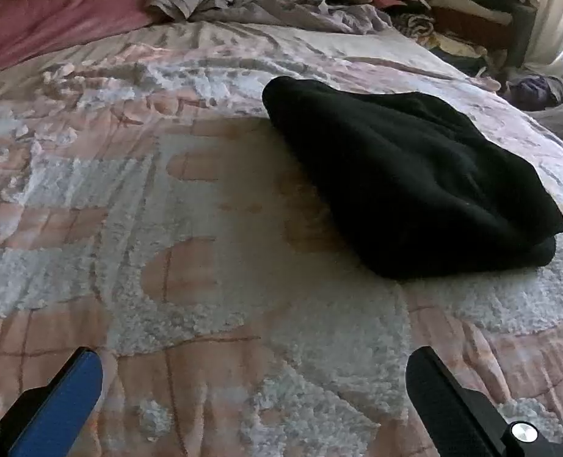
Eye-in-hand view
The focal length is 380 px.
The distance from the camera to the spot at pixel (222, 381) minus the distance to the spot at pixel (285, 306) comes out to -0.038 m.
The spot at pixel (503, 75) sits 1.419 m from the camera.
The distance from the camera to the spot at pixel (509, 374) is 0.184 m.
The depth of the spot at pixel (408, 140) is 0.259 m.
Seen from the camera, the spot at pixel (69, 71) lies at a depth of 0.481 m.
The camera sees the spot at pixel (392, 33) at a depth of 1.056 m.
